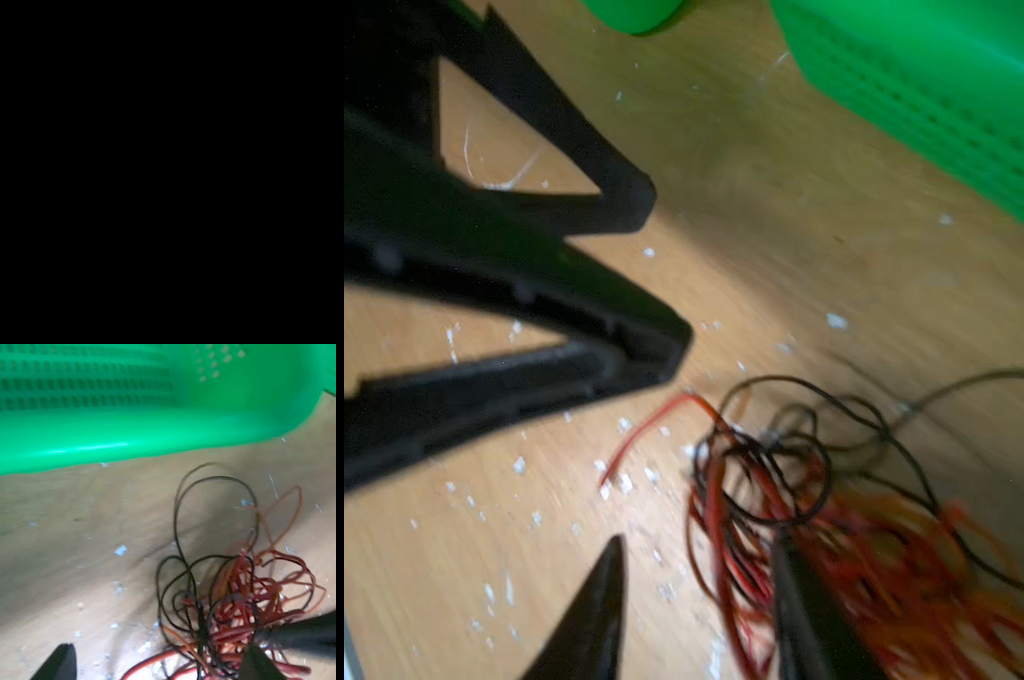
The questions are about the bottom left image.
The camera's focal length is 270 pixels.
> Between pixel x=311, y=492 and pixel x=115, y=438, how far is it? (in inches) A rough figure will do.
10in.
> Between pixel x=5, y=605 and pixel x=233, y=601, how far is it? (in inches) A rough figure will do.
6in.
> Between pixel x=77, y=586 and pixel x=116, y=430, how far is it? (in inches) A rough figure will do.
4in.
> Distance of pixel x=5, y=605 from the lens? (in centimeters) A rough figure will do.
15cm.
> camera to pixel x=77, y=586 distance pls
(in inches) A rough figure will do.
7in.
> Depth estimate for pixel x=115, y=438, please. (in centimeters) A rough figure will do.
9cm.
